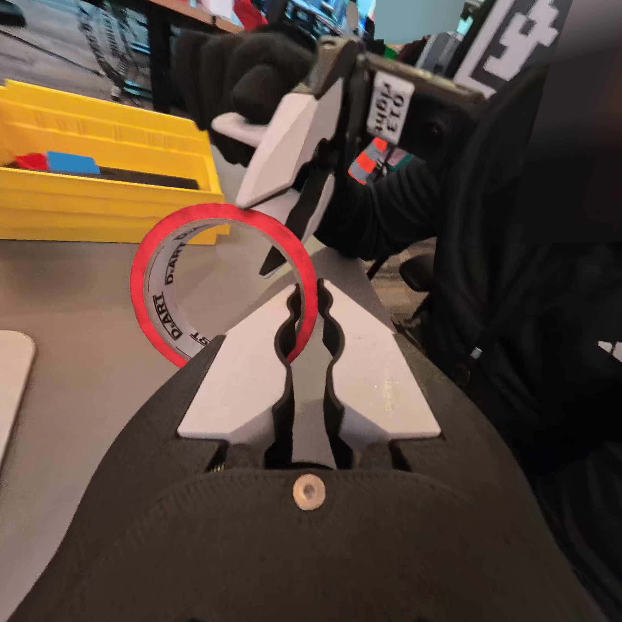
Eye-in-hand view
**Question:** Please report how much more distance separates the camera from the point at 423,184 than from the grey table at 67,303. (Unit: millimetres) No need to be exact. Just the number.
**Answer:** 81

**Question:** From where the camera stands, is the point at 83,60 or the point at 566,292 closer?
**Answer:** point at 566,292

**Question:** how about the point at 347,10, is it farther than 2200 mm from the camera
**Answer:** yes

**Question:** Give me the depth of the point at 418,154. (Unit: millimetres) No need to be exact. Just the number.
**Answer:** 199

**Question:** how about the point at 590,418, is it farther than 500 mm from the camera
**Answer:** no

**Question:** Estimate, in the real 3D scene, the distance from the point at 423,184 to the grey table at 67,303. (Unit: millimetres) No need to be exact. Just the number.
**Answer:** 488

